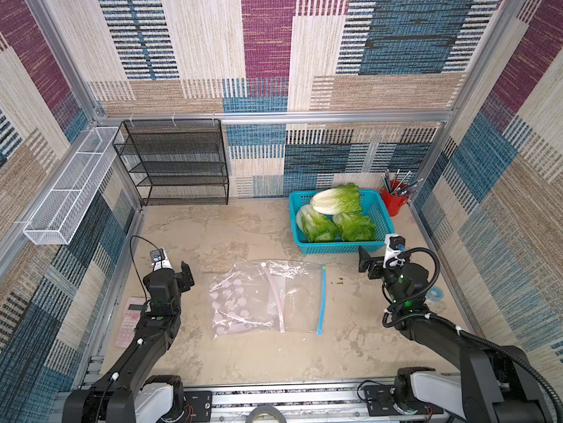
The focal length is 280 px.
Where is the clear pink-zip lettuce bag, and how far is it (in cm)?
(249, 296), 93.0 cm
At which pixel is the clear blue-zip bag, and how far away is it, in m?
(298, 289), 0.955 m
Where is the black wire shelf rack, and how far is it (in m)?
(174, 161), 1.113 m
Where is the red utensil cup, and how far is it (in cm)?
(392, 199), 110.0 cm
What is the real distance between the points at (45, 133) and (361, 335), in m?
1.048
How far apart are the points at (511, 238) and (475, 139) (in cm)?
32.6
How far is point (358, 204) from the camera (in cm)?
103.7
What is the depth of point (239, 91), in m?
0.905
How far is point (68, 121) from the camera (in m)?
0.838
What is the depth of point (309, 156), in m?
1.115
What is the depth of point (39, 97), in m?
0.727
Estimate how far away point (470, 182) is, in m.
0.907
